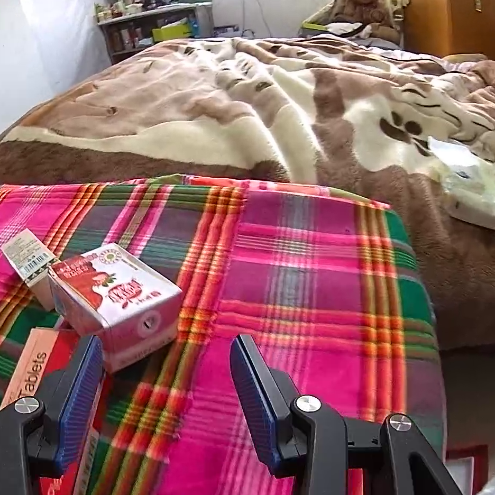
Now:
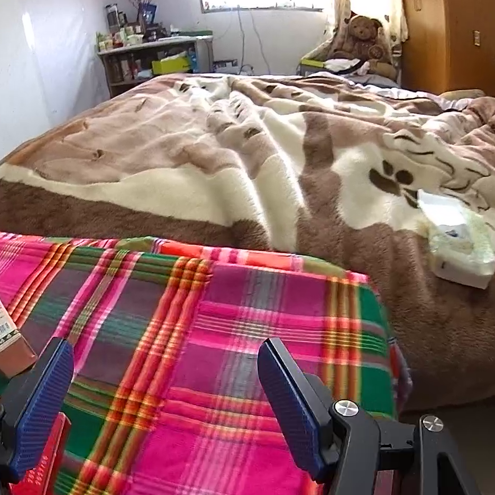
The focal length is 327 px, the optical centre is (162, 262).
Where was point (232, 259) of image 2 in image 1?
[263, 188]
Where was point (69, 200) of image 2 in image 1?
[88, 152]
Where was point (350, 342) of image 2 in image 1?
[384, 257]
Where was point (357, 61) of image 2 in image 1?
[358, 25]
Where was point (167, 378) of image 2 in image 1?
[216, 292]
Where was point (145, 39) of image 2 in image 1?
[144, 8]
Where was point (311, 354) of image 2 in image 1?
[350, 266]
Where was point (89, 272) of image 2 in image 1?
[122, 205]
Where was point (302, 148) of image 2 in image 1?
[312, 100]
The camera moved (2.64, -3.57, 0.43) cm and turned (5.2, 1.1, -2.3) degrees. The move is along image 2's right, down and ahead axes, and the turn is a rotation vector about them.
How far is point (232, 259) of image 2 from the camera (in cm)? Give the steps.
Same point in image 1: (263, 188)
Lens distortion: too large to triangulate
Depth by eye ≈ 28.6 cm
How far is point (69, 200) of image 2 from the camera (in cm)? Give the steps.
Same point in image 1: (88, 152)
Lens distortion: too large to triangulate
Depth by eye ≈ 50.7 cm
